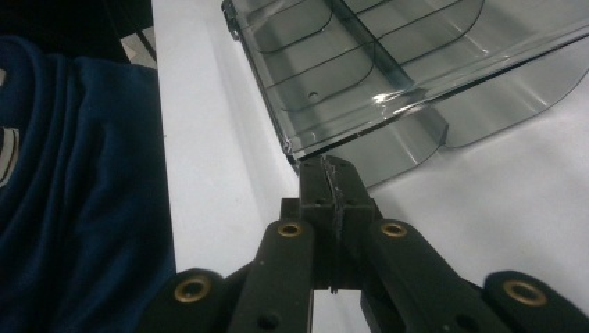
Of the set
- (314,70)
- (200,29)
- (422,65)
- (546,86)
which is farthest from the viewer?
(200,29)

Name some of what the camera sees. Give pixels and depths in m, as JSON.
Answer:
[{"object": "box", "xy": [389, 77], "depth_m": 0.166}]

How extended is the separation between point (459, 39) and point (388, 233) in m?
0.15

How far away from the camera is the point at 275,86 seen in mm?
187

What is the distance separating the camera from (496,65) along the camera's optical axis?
0.327ft

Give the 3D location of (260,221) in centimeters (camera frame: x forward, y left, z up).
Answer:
(14.6, 1.6, -2.7)

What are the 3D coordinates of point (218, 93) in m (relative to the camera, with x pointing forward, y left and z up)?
(0.202, 0.050, 0.049)

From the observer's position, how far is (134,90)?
247 mm

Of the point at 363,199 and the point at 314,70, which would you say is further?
the point at 314,70

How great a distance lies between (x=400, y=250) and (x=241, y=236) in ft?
0.32

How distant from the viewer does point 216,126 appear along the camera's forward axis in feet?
0.61

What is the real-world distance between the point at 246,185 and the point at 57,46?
351 millimetres

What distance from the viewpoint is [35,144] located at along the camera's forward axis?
16.9 cm

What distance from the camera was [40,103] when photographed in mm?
187

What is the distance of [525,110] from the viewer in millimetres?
137

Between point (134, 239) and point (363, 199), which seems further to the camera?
point (134, 239)

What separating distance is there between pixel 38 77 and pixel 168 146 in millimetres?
106

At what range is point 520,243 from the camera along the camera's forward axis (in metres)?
0.11
